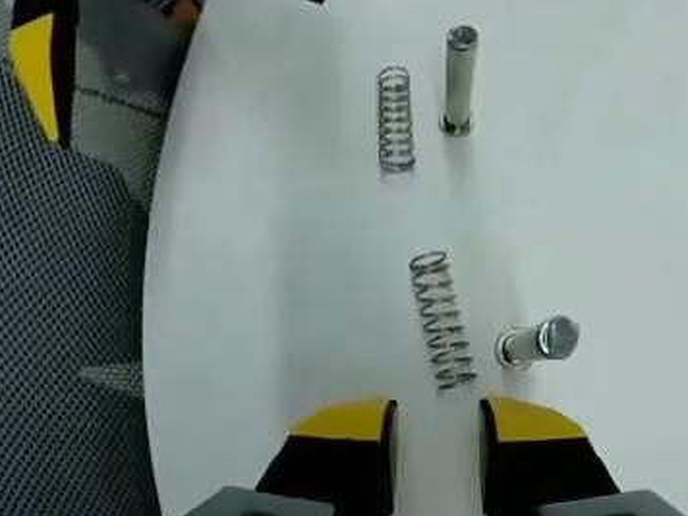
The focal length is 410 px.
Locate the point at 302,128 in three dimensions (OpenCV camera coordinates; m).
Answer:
(-0.022, -0.064, 0.198)

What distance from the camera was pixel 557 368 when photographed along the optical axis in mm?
140

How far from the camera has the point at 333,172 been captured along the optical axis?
18.6cm

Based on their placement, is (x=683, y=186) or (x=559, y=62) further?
(x=559, y=62)

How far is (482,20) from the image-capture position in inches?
7.79

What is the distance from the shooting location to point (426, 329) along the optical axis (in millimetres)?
156

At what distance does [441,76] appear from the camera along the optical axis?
19.0 centimetres

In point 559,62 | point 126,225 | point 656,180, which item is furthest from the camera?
point 126,225

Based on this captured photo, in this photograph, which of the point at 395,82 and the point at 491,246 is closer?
the point at 491,246

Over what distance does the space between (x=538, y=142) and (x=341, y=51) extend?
11.9cm

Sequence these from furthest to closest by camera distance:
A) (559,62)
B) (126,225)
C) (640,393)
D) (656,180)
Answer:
1. (126,225)
2. (559,62)
3. (656,180)
4. (640,393)

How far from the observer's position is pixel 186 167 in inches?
8.17

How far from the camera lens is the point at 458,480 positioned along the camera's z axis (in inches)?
5.36

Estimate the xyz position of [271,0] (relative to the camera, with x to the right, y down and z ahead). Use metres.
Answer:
(-0.058, -0.172, 0.239)

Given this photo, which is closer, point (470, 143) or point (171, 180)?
point (470, 143)

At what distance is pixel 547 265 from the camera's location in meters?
0.15

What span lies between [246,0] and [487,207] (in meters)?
0.22

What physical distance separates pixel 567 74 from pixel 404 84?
0.09 meters

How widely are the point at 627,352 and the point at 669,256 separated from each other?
0.05 m

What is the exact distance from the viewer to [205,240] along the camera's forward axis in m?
0.19

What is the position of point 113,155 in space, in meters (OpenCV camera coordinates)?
(-0.144, -0.057, 0.217)

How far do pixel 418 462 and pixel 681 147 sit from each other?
19.8 centimetres

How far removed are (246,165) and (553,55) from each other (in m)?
0.17
